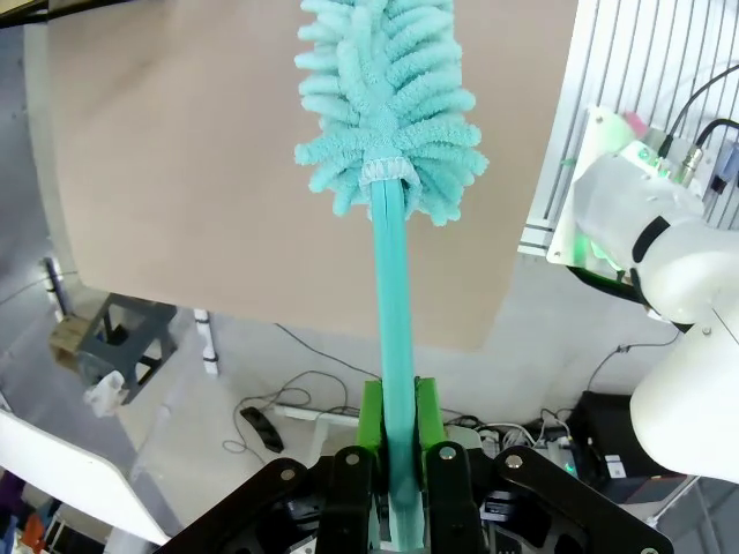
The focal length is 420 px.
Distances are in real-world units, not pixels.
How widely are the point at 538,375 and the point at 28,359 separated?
310.8cm

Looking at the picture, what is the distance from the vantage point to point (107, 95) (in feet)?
1.24

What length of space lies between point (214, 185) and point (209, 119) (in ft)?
0.25

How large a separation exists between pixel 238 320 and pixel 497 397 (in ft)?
3.84

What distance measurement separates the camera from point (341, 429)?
193.5 centimetres

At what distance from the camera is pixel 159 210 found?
458 mm

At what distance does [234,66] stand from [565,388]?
70.94 inches

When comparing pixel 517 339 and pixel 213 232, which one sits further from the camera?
pixel 517 339

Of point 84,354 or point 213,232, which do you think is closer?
point 213,232

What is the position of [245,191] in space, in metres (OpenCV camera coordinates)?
(-0.141, -0.102, 0.439)

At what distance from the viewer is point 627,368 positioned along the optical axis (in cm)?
161.5

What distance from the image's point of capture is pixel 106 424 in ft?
7.74

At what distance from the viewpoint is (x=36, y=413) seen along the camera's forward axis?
250.4 centimetres

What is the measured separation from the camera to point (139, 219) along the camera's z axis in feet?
1.53

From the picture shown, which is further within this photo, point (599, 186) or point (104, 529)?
point (104, 529)

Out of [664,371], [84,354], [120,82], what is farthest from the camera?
[84,354]

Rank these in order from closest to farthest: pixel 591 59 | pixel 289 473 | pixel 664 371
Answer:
pixel 289 473 → pixel 664 371 → pixel 591 59

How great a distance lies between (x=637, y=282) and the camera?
1.294ft

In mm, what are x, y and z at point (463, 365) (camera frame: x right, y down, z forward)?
(370, 334, 1680)

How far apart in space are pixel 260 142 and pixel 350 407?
166.7 cm

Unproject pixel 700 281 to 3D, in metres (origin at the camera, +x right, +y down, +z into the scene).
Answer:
(0.304, -0.003, 0.306)

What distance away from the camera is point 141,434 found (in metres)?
2.34

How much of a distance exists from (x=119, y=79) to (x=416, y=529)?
0.50 meters
